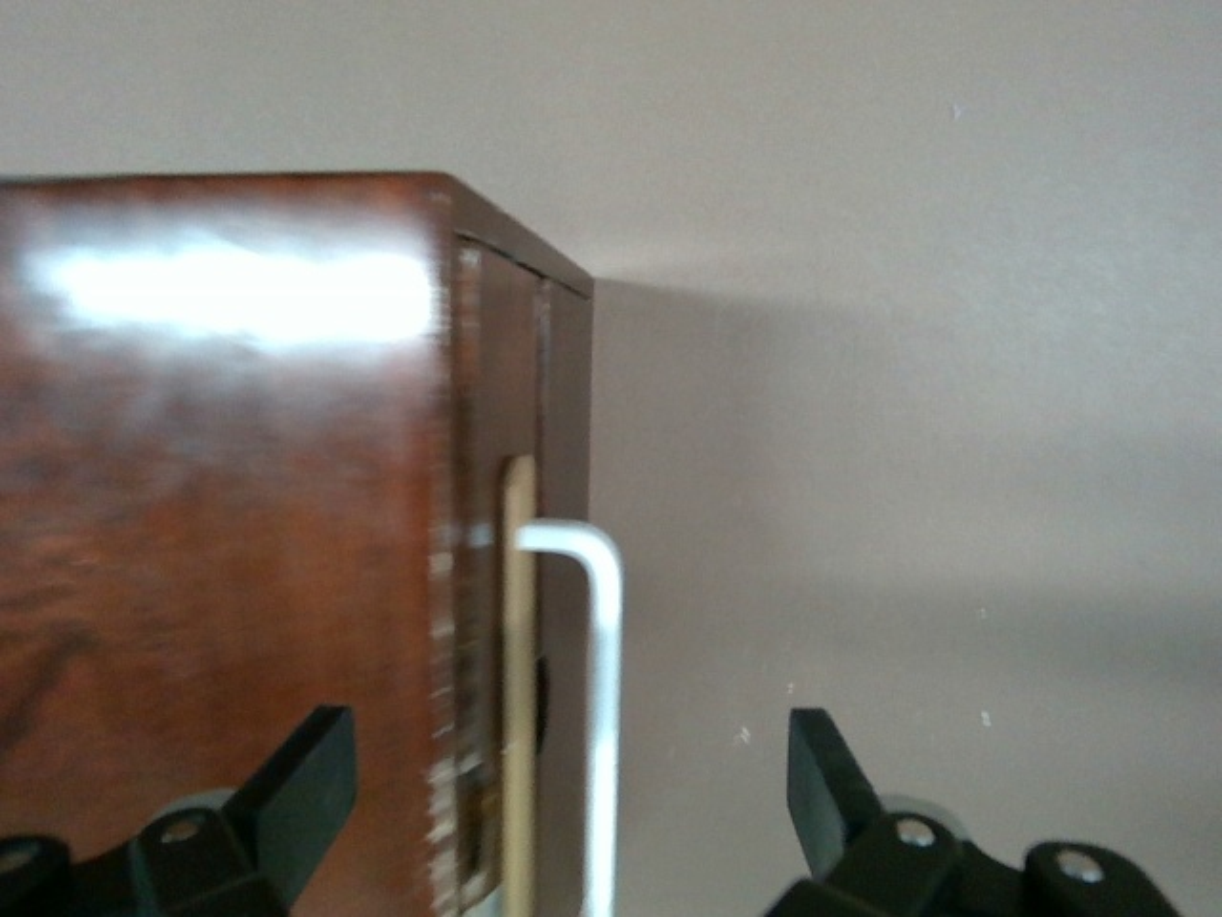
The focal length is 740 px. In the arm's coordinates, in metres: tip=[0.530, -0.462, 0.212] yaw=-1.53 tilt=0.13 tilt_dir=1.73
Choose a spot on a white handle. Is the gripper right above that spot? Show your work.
White handle: at (600, 709)
Going straight down, the gripper lands at: (613, 642)
Offset right in the picture ≈ -0.005 m
Offset up in the picture ≈ -0.025 m
Picture right, in the arm's axes = (cos(yaw), sin(yaw)) = (cos(-1.53), sin(-1.53)) = (0.041, -0.999)
Picture up, in the arm's axes = (-sin(yaw), cos(yaw)) = (0.999, 0.041)
Move = offset right × picture right + offset up × picture up = -0.005 × (0.041, -0.999) + (-0.025) × (0.999, 0.041) = (-0.025, 0.004) m
Target = tip + move = (0.530, -0.462) + (-0.025, 0.004) = (0.505, -0.458) m
Length of the move = √((-0.025)² + 0.004²) = 0.025 m
Lined up (within 0.02 m)? 0.025 ≥ 0.02, so no
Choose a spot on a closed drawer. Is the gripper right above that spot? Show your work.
Closed drawer: at (514, 574)
Going straight down, the gripper lands at: (613, 642)
Offset right in the picture ≈ -0.026 m
Offset up in the picture ≈ 0.025 m
Picture right, in the arm's axes = (cos(yaw), sin(yaw)) = (cos(-1.53), sin(-1.53)) = (0.041, -0.999)
Picture up, in the arm's axes = (-sin(yaw), cos(yaw)) = (0.999, 0.041)
Move = offset right × picture right + offset up × picture up = -0.026 × (0.041, -0.999) + 0.025 × (0.999, 0.041) = (0.024, 0.027) m
Target = tip + move = (0.530, -0.462) + (0.024, 0.027) = (0.554, -0.435) m
Length of the move = √(0.024² + 0.027²) = 0.036 m
Lined up (within 0.02 m)? 0.036 ≥ 0.02, so no
